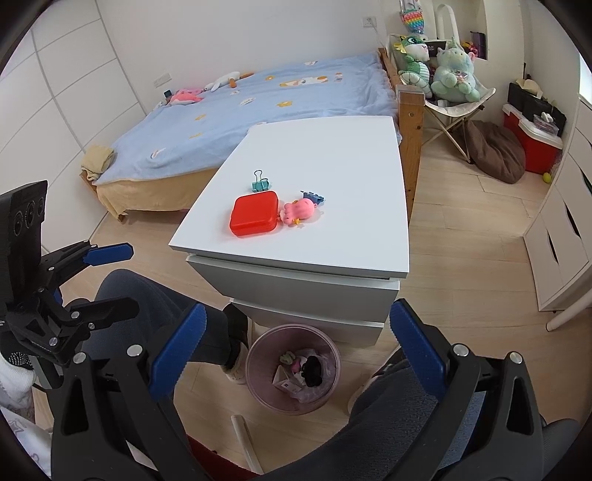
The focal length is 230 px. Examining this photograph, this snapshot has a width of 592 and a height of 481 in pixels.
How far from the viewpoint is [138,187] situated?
0.941 m

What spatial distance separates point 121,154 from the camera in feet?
3.543

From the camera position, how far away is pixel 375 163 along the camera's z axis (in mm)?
331

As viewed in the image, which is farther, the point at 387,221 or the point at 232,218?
the point at 232,218

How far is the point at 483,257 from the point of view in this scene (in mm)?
643

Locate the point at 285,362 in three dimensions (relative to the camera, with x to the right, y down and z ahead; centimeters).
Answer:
(-2.9, 34.6, 57.5)

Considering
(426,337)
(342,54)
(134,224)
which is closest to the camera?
(426,337)

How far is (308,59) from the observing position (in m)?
1.223

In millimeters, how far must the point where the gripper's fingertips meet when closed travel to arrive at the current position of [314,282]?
161

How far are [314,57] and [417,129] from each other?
1.269 m

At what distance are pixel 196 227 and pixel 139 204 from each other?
106.2 centimetres

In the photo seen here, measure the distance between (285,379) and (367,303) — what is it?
15.08 inches

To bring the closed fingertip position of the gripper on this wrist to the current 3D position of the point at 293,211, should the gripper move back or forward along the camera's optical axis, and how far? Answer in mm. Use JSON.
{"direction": "forward", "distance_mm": 156}

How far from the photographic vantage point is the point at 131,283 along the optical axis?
11.44 inches

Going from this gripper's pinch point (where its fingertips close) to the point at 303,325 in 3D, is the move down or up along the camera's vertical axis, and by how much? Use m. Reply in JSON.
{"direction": "down", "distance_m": 0.152}

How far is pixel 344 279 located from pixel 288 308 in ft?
0.616

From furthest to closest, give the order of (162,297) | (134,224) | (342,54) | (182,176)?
(134,224) → (342,54) → (182,176) → (162,297)

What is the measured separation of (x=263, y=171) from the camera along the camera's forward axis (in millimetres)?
386

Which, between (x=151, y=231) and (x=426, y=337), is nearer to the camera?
(x=426, y=337)

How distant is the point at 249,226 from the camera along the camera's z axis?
285mm

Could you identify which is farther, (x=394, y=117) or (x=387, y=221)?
(x=394, y=117)

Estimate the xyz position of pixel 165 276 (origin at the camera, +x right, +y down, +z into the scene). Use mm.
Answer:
(-634, 178, 963)

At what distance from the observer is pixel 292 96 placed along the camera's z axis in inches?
34.57

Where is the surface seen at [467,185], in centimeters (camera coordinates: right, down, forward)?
(84.0, -26.8, 86.2)

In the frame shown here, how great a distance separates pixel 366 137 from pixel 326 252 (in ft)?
0.862

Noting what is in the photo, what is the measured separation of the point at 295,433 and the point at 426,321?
0.518 m

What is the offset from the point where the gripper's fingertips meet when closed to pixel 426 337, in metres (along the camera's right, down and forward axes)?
(0.051, 0.003, -0.055)
